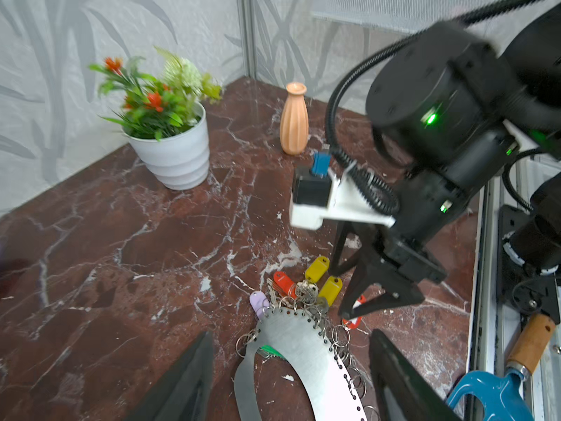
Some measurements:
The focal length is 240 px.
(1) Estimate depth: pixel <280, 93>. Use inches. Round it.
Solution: Around 28 inches.
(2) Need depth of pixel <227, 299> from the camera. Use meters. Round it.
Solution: The depth is 0.33 meters.
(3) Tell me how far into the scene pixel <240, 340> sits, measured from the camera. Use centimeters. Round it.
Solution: Around 30 centimeters.
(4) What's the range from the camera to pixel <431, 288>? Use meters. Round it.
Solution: I'd estimate 0.34 meters.
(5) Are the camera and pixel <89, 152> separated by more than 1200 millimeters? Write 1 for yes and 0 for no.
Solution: 0
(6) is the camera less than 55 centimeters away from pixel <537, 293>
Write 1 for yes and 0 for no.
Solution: 1
